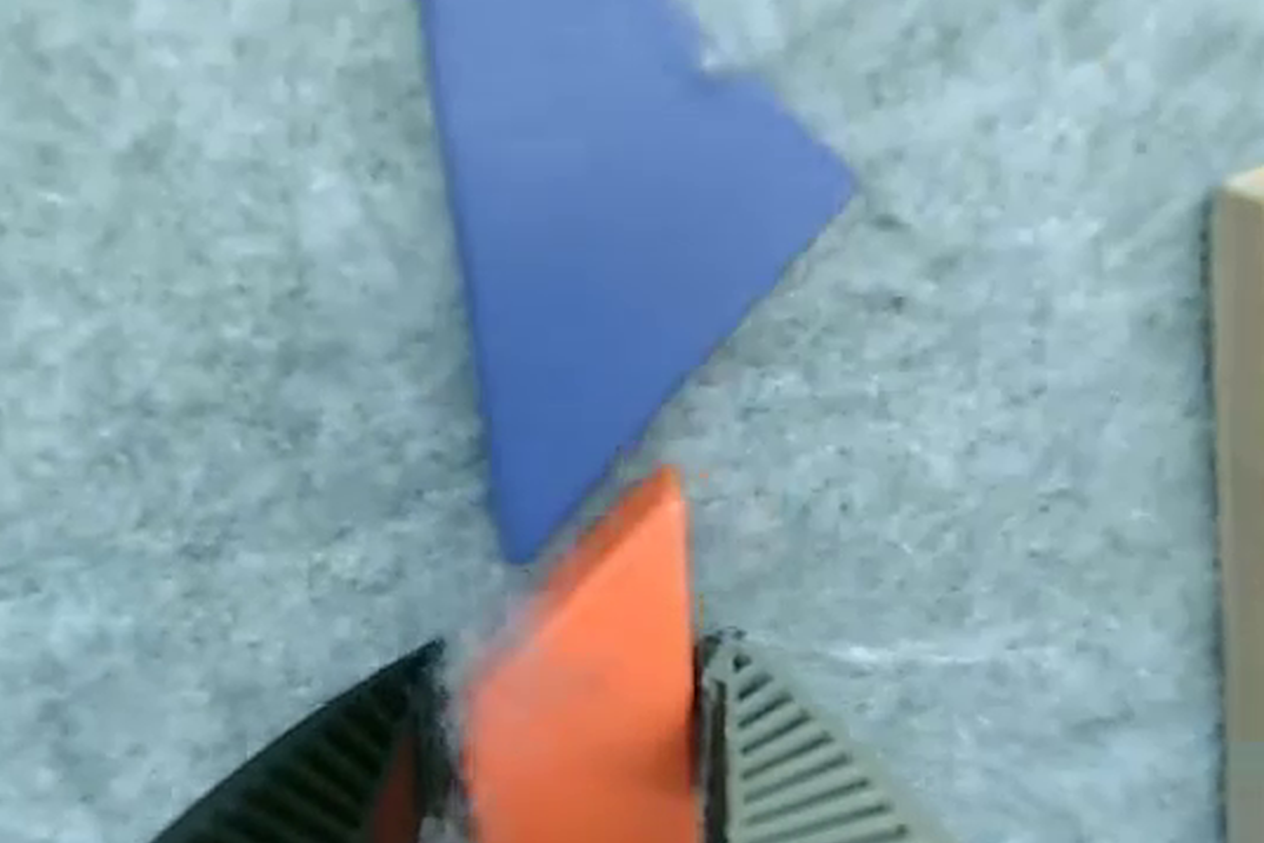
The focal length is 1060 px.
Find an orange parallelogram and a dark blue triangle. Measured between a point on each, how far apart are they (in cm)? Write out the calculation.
Orange parallelogram: pixel (575, 752), depth ≈ 12.4 cm
Dark blue triangle: pixel (639, 191), depth ≈ 10.7 cm
Difference across the image ≈ 6.0 cm
Depth difference = 12.4 - 10.7 = 1.7 cm
Distance = √(difference across the image² + depth difference²) = √(6.0² + 1.7²) = 6.2 cm
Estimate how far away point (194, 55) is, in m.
0.104
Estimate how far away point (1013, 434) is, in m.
0.122
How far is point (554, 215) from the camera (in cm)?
10.7
